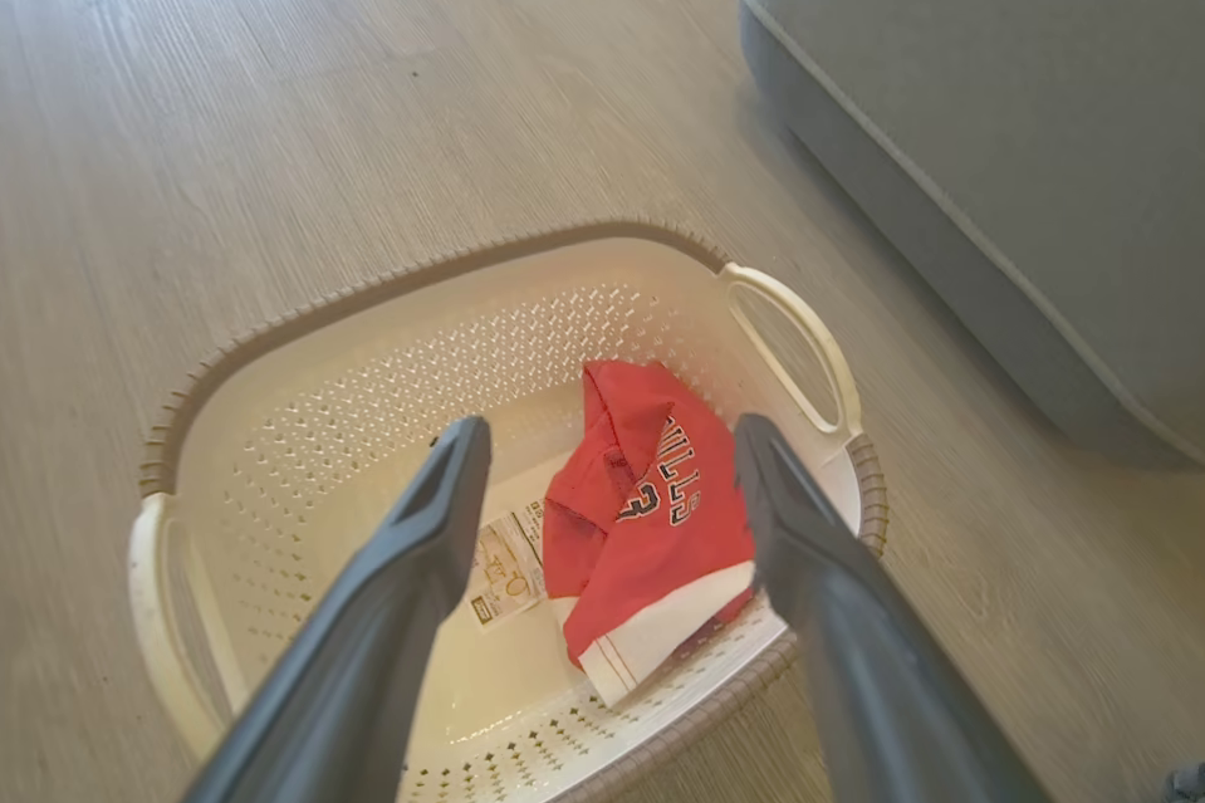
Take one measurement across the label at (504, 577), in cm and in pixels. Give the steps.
Physical span ≈ 6.2 cm
Edge pixels: (503, 515), (506, 619)
Apparent span = √((506 − 503)² + (619 − 515)²) = 104 px
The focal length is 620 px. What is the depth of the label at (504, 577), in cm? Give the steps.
Distance = focal length × physical span ÷ apparent span = 620 × 6.2 ÷ 104 = 37.0 cm
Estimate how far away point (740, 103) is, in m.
0.664
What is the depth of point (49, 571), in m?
0.342
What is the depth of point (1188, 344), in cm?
36.3
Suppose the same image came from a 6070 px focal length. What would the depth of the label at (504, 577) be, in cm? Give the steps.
Distance = focal length × physical span ÷ apparent span = 6070 × 6.2 ÷ 104 = 361.9 cm
